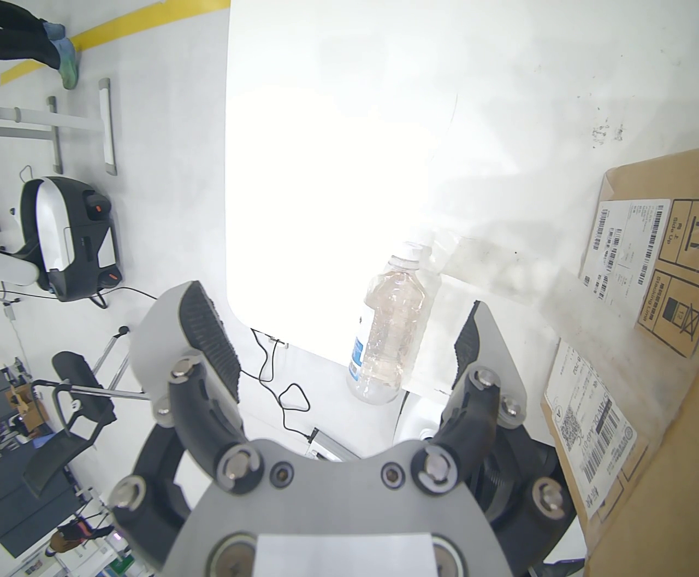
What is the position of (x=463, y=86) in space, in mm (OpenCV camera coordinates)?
(112, -186, 226)

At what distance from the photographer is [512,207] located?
239 millimetres

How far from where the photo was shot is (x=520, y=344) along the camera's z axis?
269mm

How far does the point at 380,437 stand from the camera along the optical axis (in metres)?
1.15

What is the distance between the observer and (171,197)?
4.085 feet

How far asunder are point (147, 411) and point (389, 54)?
2.59 m

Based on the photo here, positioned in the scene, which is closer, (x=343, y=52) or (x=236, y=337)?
(x=343, y=52)

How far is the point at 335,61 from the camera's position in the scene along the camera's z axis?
0.26 metres

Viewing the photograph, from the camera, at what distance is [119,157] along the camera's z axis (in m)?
1.31

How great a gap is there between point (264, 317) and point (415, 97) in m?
0.34

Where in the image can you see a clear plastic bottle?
(390,333)

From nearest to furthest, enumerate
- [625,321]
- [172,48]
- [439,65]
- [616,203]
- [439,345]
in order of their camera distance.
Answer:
[625,321] < [616,203] < [439,65] < [439,345] < [172,48]

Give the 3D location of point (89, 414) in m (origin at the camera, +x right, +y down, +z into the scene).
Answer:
(-1.361, 0.672, 1.315)

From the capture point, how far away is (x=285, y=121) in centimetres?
30.2

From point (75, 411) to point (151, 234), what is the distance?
1.10m

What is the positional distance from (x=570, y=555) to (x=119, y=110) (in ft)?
8.02

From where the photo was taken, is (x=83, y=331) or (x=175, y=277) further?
(x=83, y=331)

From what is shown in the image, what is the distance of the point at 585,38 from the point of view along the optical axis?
0.18m
